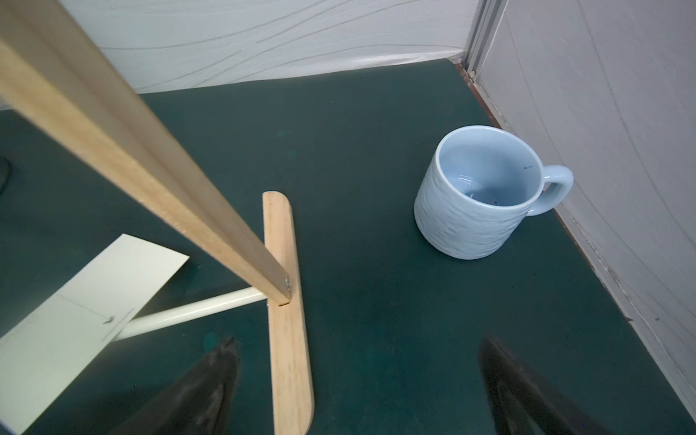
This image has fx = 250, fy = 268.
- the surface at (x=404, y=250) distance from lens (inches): 10.8
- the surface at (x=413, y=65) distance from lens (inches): 18.1
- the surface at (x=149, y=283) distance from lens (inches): 9.8
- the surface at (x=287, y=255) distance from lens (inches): 10.4
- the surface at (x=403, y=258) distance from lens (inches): 10.6
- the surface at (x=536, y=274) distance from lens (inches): 10.0
